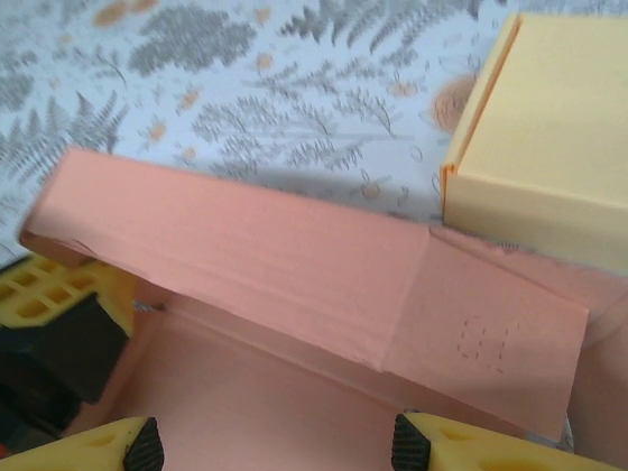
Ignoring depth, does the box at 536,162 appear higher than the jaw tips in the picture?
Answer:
Yes
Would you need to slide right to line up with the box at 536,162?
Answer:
Yes
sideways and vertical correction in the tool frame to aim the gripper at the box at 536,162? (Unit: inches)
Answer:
4.2 inches to the right / 1.4 inches up
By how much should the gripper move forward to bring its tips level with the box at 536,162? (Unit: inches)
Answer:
4.3 inches
